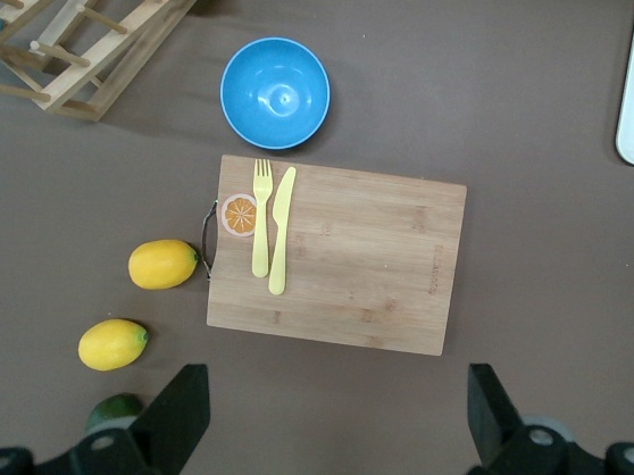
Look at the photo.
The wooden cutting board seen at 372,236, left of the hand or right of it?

It's right for the wooden cutting board seen at 372,236.

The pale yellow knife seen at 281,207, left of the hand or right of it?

It's left for the pale yellow knife seen at 281,207.

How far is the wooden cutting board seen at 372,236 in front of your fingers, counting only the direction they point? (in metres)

0.424 metres.

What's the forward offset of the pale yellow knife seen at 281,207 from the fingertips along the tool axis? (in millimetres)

About 424 millimetres along the axis.

